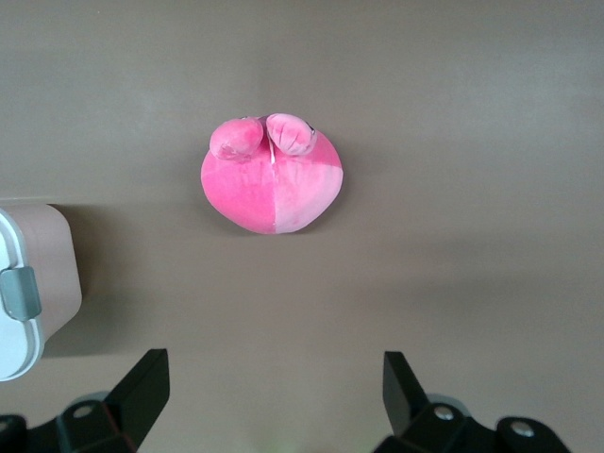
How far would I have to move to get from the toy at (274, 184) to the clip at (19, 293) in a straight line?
roughly 32.9 centimeters
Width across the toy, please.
roughly 18.4 centimeters
